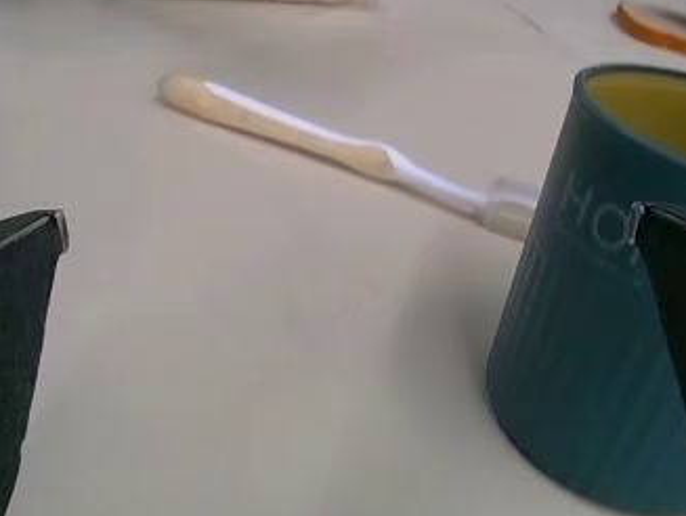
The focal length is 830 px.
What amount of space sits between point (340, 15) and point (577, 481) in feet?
1.223

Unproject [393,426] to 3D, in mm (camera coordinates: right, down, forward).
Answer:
(13, 44, 223)

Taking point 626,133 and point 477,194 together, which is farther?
point 477,194

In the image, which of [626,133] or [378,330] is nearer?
[626,133]

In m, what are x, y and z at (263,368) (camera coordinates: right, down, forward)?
(-0.022, 0.030, 0.231)

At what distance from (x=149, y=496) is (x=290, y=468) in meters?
0.034

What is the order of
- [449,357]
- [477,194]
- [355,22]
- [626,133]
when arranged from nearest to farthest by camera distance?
[626,133] → [449,357] → [477,194] → [355,22]

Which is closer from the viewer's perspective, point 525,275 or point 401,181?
point 525,275

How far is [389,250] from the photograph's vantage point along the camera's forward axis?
11.60 inches

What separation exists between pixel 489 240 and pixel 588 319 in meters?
0.122

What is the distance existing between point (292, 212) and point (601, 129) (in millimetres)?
143

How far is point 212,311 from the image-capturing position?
24.6 cm

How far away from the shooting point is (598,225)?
187mm

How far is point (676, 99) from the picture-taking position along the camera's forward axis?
227mm

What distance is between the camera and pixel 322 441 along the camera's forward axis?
214mm

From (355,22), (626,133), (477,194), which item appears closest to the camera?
(626,133)

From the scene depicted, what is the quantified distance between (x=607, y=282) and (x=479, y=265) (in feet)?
0.360

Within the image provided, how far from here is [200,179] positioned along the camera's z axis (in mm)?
309

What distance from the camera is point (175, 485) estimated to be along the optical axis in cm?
19.2

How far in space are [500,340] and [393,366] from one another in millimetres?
32

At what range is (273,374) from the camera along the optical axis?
9.02 inches

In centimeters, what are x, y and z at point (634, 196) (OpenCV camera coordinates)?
(6.3, -1.4, 17.9)

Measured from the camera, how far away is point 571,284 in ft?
0.646
